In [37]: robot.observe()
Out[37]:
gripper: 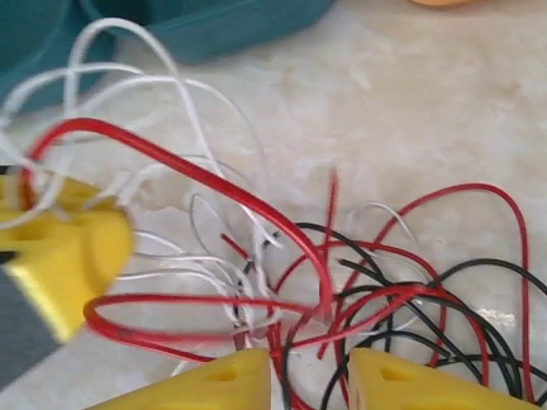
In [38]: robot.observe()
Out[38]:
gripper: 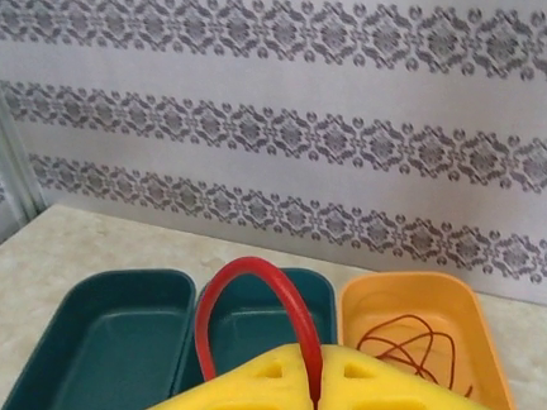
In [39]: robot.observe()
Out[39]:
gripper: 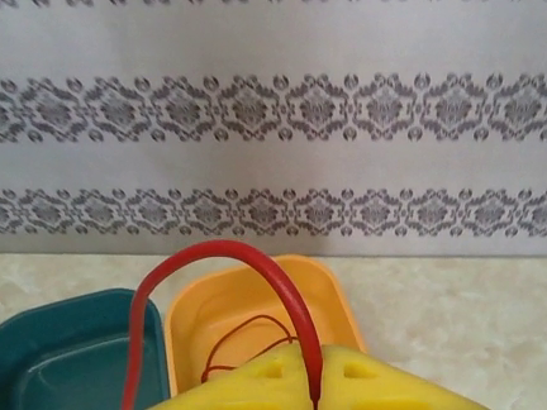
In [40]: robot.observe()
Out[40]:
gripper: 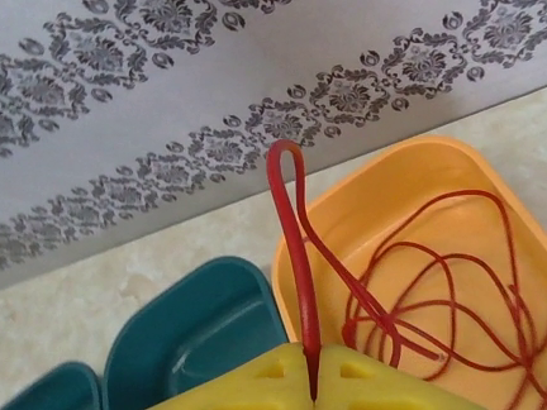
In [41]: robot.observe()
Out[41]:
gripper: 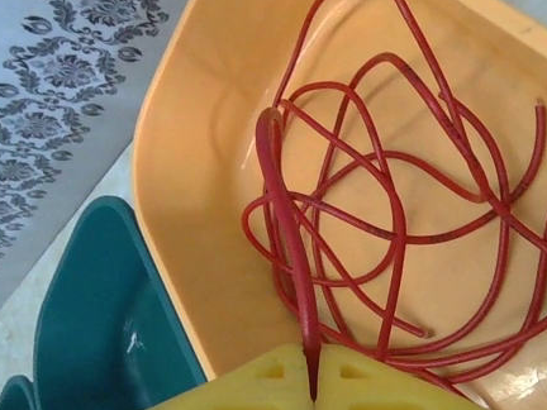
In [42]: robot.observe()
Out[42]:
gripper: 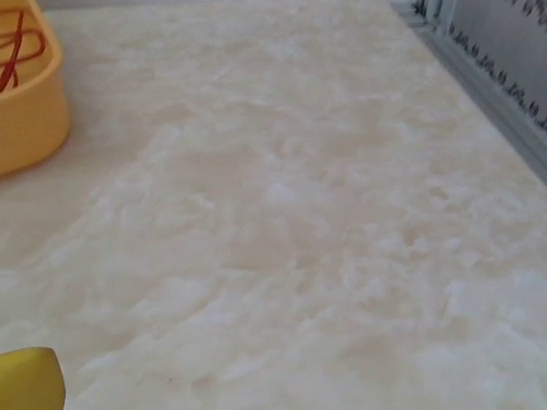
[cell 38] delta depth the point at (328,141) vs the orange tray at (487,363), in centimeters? About 10.9 cm.
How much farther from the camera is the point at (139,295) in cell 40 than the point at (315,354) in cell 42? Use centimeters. 26.9 cm.
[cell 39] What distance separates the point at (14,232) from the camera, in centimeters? About 59.1 cm.
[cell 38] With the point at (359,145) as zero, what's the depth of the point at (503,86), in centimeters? About -11.1 cm.
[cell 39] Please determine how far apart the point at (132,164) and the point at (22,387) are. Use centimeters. About 23.6 cm.
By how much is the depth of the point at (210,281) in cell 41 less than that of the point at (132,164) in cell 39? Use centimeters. 26.8 cm.
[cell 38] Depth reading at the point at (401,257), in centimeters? About 68.5 cm.
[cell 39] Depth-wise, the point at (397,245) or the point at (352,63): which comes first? The point at (352,63).
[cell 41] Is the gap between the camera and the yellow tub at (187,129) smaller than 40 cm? Yes.
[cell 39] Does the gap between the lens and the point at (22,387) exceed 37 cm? Yes.
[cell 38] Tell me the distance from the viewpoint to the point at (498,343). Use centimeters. About 59.3 cm.
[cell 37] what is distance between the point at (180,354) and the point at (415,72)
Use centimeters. About 21.9 cm.
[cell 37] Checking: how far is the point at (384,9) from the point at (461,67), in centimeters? About 6.3 cm.
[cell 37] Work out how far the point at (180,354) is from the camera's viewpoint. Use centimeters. About 30.1 cm.
